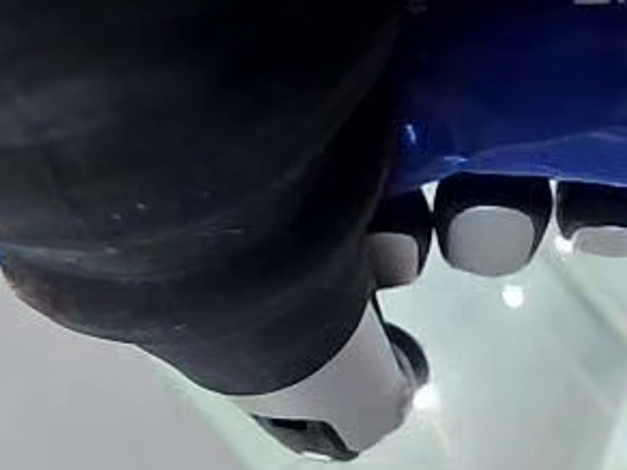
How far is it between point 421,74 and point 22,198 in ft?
0.169

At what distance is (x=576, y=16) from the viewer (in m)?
0.082

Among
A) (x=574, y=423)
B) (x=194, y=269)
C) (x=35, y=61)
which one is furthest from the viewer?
(x=574, y=423)

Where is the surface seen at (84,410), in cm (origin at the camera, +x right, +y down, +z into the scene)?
(-29.5, 23.5, 92.2)

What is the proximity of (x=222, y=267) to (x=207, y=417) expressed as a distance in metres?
0.771

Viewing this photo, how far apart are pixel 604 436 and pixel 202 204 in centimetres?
61.5

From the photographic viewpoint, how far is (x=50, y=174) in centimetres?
5.9

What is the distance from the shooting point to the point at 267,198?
0.217ft

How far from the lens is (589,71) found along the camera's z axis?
0.270 ft

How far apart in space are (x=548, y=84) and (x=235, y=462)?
0.784 metres

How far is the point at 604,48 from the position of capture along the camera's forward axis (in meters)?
0.081

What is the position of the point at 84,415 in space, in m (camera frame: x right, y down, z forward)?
(-0.295, 0.241, 0.922)

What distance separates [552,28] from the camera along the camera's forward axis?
83 mm

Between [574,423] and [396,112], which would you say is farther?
[574,423]

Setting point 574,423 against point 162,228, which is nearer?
point 162,228

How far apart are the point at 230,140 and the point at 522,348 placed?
0.584 meters

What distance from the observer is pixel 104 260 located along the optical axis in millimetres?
68

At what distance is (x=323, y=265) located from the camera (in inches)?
2.97

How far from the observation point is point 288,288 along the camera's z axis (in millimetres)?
75

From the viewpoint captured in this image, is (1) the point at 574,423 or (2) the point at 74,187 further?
(1) the point at 574,423

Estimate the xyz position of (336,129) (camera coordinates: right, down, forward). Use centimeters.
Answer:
(0.3, -1.1, 7.1)

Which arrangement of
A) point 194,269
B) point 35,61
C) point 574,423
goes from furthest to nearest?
point 574,423, point 194,269, point 35,61
